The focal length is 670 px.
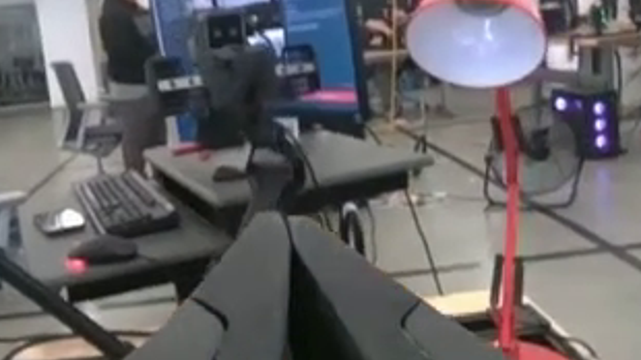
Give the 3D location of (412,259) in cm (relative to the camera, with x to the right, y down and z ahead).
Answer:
(44.5, 39.4, 353.8)

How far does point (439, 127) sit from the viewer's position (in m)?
5.728

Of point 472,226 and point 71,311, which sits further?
point 472,226

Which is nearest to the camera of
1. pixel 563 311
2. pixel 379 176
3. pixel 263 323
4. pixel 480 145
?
pixel 263 323

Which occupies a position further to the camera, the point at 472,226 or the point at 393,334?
the point at 472,226

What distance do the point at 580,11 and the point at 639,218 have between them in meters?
1.822

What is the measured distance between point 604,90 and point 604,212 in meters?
1.213

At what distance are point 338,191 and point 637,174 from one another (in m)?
4.046

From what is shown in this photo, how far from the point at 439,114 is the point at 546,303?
9.787ft

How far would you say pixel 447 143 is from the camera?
537.7cm

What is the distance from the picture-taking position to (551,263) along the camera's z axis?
3.551 m

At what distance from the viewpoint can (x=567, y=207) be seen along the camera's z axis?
4264 millimetres

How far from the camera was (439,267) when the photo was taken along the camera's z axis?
3.438 metres

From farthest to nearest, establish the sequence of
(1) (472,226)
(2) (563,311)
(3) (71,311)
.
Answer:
(1) (472,226) > (2) (563,311) > (3) (71,311)

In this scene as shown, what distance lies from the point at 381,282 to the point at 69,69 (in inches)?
173.01

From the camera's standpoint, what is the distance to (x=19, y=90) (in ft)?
14.041

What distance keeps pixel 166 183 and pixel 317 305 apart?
4.924 ft

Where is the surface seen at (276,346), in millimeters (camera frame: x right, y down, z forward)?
(-5, 16, 67)

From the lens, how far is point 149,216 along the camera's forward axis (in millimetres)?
1248

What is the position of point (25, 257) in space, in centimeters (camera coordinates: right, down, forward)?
(-52.0, 13.9, 114.1)

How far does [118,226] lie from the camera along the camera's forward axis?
1217mm

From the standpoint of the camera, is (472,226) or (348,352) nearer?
(348,352)

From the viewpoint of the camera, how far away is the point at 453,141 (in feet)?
17.783
